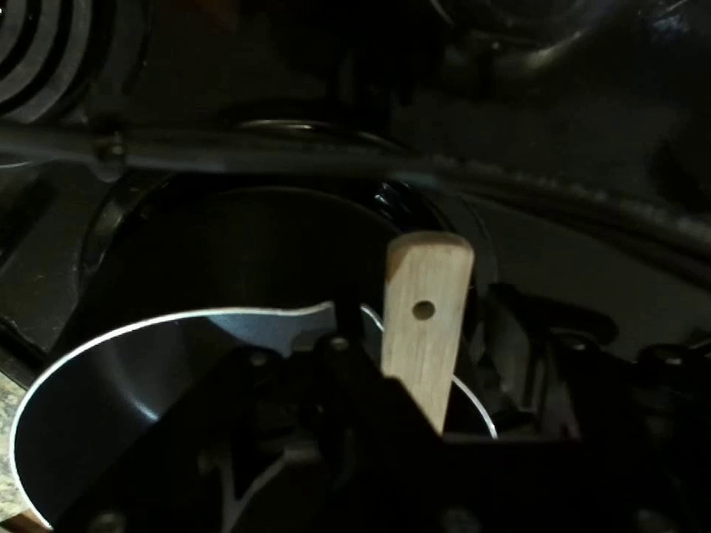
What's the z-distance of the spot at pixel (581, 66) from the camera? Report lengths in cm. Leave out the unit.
24.4
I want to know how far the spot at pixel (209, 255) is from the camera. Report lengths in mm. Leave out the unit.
201
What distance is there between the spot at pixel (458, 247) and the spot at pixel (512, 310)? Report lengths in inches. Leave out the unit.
0.9
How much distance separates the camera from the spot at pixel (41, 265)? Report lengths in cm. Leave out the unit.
28.5
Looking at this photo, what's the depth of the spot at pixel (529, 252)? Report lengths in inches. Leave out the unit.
11.8
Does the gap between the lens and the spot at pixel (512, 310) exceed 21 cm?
Nope
